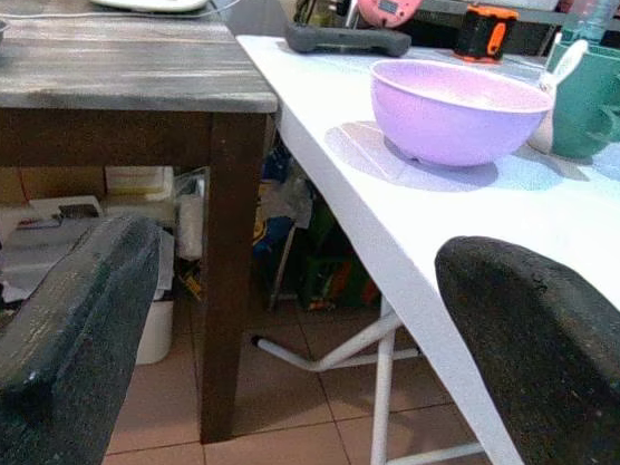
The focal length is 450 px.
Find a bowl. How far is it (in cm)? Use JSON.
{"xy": [447, 114], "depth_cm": 31.9}
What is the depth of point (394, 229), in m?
0.292
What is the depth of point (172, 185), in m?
1.146
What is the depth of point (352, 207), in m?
0.339
